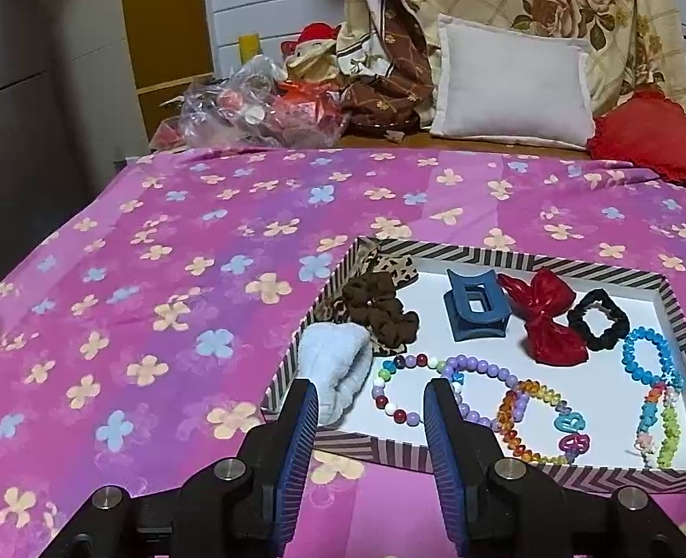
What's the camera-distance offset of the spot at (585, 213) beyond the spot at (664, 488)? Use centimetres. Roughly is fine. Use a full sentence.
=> Behind the spot at (664, 488), at a greater camera distance, sits the spot at (585, 213), by 32 cm.
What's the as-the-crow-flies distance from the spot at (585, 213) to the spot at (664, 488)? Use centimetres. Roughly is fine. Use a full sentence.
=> The direct distance between the spot at (585, 213) and the spot at (664, 488) works out to 42 cm.
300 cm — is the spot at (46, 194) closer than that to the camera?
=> yes
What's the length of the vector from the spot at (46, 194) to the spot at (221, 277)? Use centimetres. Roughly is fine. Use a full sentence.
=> The spot at (46, 194) and the spot at (221, 277) sit about 111 cm from each other.
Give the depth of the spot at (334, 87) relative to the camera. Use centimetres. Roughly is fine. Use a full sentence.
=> The spot at (334, 87) has a depth from the camera of 96 cm.
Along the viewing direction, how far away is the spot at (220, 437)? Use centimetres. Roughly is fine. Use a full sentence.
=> The distance between the camera and the spot at (220, 437) comes out to 29 cm.
